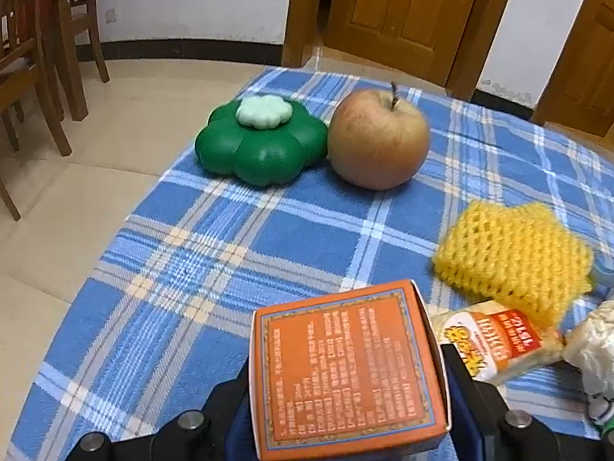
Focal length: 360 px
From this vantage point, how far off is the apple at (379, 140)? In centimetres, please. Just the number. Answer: 20.4
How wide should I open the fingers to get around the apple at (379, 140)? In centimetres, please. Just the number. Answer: 6.5
